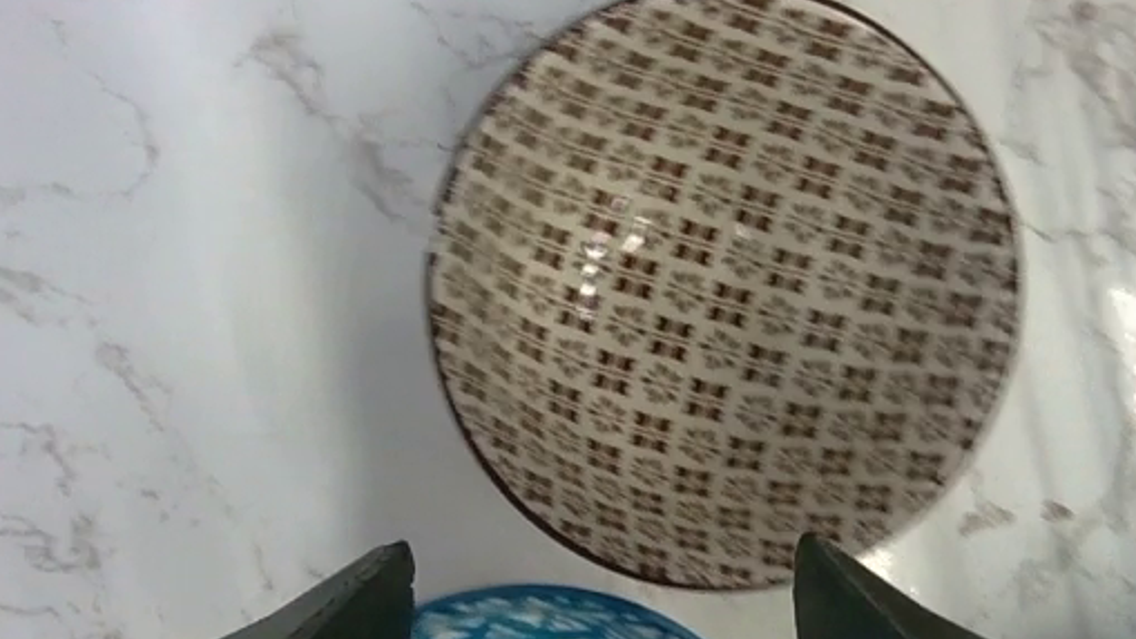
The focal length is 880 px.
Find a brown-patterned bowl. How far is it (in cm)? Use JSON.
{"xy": [724, 258], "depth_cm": 21.6}
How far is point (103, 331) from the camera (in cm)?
21.4
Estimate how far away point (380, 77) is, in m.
0.216
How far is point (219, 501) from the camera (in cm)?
22.0
